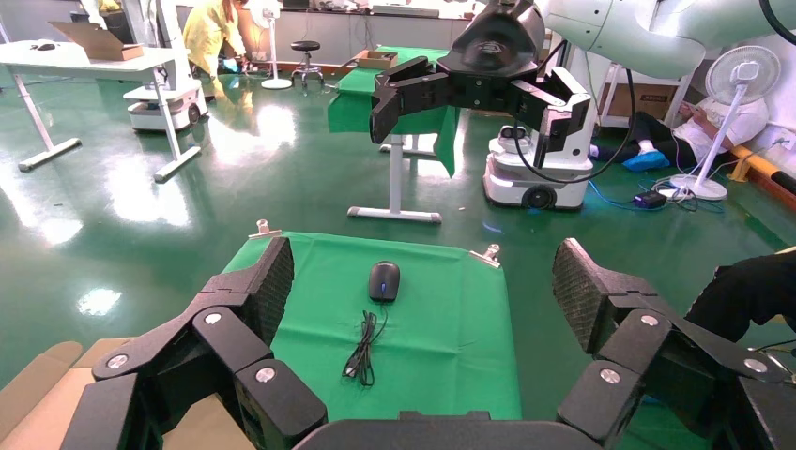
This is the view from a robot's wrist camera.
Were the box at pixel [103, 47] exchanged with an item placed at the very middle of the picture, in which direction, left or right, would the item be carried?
Left.
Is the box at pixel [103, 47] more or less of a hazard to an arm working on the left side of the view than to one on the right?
More.
